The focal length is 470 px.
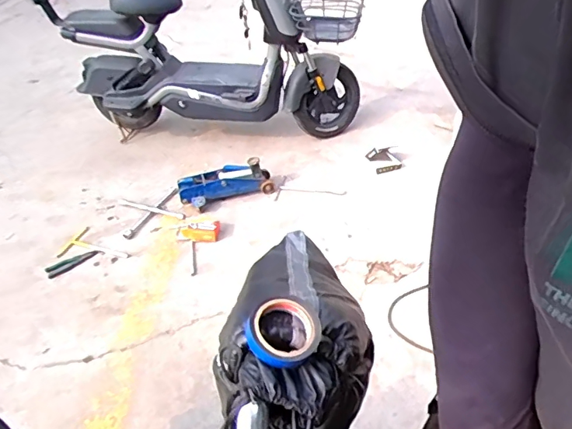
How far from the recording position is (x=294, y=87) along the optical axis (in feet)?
7.030

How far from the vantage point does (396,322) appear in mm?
1467

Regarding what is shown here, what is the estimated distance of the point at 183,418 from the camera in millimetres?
1284

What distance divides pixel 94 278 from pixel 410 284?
106.8 cm

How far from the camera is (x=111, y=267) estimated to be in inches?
65.14

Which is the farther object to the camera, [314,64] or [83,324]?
[314,64]

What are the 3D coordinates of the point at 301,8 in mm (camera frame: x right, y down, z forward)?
(63, -853, 1961)

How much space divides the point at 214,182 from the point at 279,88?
582mm

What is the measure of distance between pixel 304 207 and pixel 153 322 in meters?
0.745

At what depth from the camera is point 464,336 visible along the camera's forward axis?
328 millimetres

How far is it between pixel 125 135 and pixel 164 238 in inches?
25.72

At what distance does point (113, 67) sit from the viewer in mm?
1944

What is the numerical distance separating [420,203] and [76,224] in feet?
4.348

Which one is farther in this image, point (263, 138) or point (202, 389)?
point (263, 138)

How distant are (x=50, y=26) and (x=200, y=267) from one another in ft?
5.751

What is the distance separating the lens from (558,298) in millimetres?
255

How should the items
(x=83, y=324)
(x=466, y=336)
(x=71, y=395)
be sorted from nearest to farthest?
(x=466, y=336) → (x=71, y=395) → (x=83, y=324)

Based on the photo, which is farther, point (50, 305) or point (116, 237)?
point (116, 237)

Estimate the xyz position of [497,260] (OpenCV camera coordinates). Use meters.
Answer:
(0.141, 0.031, 0.315)

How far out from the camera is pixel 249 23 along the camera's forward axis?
199.4 cm

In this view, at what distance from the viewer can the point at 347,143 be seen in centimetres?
219.9

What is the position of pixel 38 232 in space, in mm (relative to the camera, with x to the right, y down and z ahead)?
(-899, 66, 1723)

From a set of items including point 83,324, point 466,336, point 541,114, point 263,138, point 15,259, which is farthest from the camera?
point 263,138
